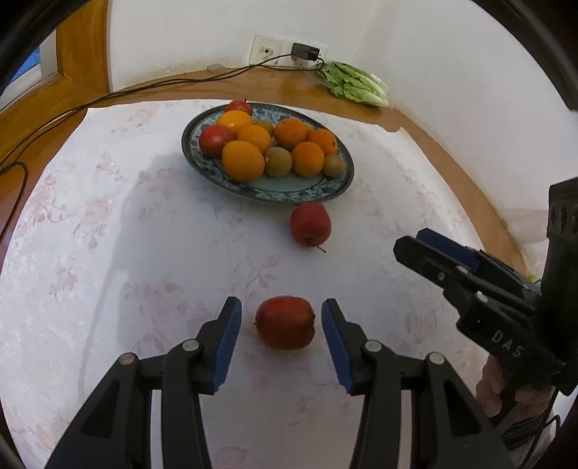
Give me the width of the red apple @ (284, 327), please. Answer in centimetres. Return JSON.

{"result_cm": 3.2}

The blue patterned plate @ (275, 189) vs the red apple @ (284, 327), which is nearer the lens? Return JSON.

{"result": "red apple"}

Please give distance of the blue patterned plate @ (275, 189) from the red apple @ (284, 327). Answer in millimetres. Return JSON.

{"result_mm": 118}

